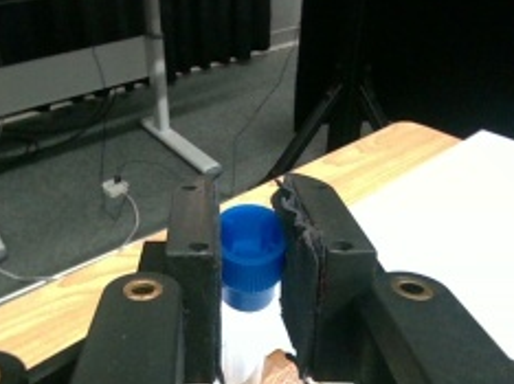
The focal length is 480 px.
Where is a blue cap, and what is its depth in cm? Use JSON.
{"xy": [251, 227], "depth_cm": 9.8}
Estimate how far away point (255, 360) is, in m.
0.12
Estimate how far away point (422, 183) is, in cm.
46.2
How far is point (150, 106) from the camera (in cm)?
211.6
